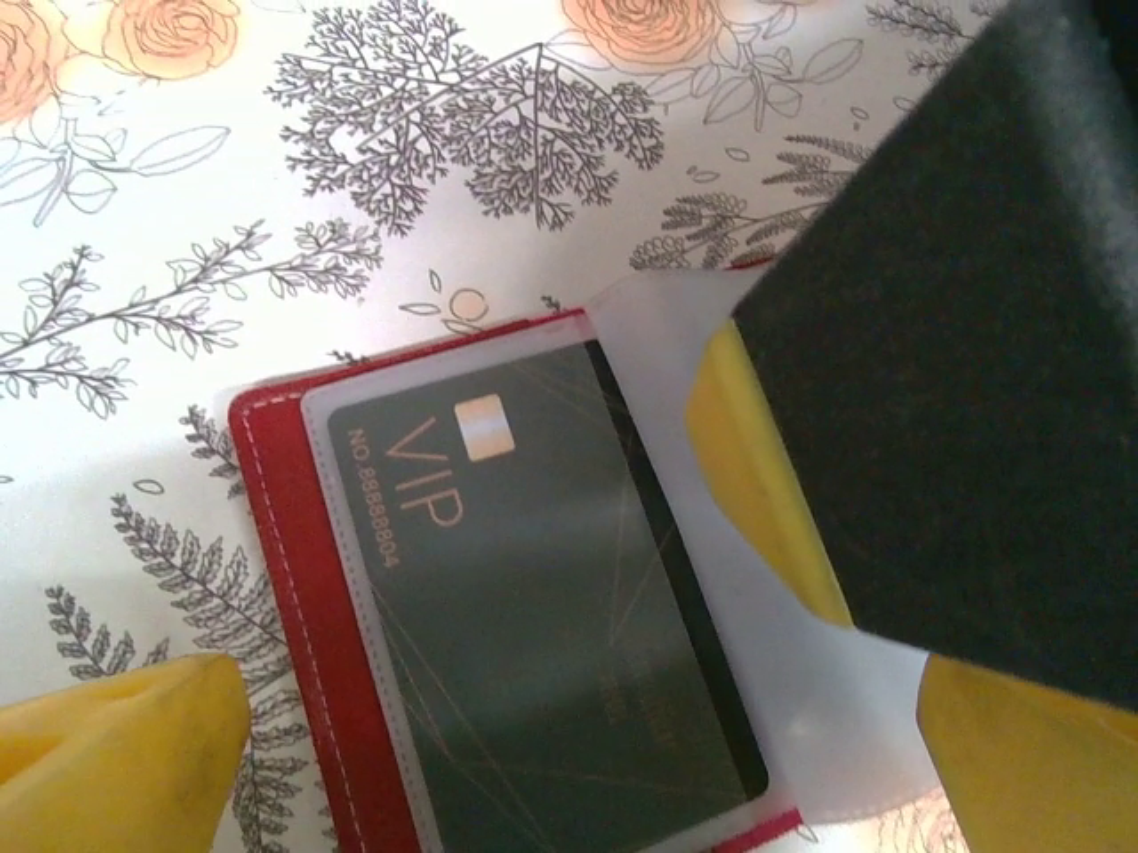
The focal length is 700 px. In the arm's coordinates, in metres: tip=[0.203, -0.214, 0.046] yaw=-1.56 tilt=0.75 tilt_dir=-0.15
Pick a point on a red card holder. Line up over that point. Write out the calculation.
Red card holder: at (352, 745)
Where the gripper would land: (566, 671)
Offset right in the image ≈ -0.035 m
Offset up in the image ≈ -0.011 m
Image right, in the arm's axes = (cos(yaw), sin(yaw)) = (cos(-1.56), sin(-1.56)) = (0.011, -1.000)
Image up, in the arm's axes = (-sin(yaw), cos(yaw)) = (1.000, 0.011)
Move = offset right × image right + offset up × image up = -0.035 × (0.011, -1.000) + (-0.011) × (1.000, 0.011) = (-0.011, 0.035) m
Target = tip + move = (0.203, -0.214) + (-0.011, 0.035) = (0.192, -0.179) m
Length of the move = √((-0.011)² + 0.035²) = 0.037 m
Already lined up (within 0.02 m)? 0.037 ≥ 0.02, so no
